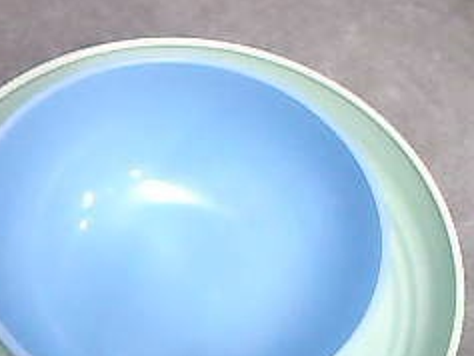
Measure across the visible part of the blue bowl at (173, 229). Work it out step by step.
True size ≈ 13.1 cm
Opposite edges: (2, 126), (336, 349)
Apparent size = √((336 − 2)² + (349 − 126)²) = 402 px
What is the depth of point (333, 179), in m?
0.344
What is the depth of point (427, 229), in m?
0.360
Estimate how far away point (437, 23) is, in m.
0.439
